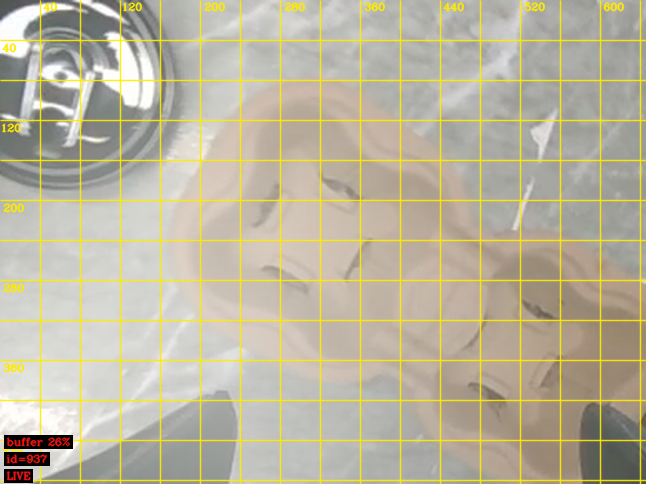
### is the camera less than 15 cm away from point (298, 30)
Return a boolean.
false

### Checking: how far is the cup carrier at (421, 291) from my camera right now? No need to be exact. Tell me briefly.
31 cm, roughly.

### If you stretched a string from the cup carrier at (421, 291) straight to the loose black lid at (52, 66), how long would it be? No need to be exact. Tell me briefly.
Roughly 17 cm in a straight line.

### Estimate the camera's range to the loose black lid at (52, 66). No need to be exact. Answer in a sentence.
It's about 34 cm away.

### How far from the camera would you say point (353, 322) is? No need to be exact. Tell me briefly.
Maybe 33 cm.

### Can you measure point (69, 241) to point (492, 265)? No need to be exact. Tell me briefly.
Estimated: 18 cm.

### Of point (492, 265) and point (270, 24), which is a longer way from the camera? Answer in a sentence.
It would be point (270, 24).

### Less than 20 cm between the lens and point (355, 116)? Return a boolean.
false

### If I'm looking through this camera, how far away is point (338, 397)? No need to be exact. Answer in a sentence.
The camera is 38 cm from point (338, 397).

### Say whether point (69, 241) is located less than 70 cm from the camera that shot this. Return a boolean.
true

